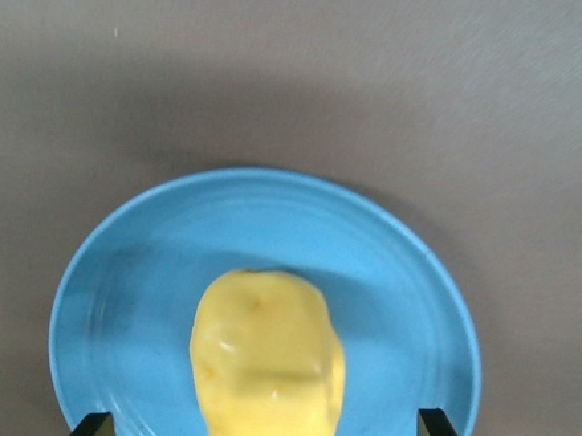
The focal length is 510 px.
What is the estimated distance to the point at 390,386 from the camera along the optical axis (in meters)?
0.240

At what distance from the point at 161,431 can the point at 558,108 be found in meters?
0.243

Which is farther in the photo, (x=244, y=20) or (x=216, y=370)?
(x=244, y=20)

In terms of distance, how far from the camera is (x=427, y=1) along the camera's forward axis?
208 millimetres

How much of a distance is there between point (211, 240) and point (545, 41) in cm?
16.3

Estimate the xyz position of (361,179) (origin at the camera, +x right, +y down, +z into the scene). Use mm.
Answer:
(31, -17, 228)

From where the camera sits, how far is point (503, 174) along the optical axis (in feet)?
0.720

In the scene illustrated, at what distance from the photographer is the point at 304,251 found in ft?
0.757

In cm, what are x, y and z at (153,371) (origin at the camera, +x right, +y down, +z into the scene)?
(-6.9, 7.8, 25.6)

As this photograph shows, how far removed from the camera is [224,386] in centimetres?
19.7

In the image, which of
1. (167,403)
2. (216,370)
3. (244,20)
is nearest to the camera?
(216,370)

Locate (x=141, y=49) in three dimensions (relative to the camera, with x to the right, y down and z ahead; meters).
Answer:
(-0.065, -0.073, 0.227)

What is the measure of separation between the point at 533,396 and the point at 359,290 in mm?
102

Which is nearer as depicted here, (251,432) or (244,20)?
(251,432)

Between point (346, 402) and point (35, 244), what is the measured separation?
0.173 m

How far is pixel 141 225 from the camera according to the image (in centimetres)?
23.0

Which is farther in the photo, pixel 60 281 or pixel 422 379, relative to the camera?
pixel 60 281

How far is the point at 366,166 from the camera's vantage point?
22.6 cm

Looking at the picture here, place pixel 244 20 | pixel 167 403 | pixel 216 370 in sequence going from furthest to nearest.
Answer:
pixel 167 403, pixel 244 20, pixel 216 370

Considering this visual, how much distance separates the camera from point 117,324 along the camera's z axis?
250 millimetres

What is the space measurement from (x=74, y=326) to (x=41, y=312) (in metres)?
0.033

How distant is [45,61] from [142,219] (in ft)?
0.275

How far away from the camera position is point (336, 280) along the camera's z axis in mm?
232
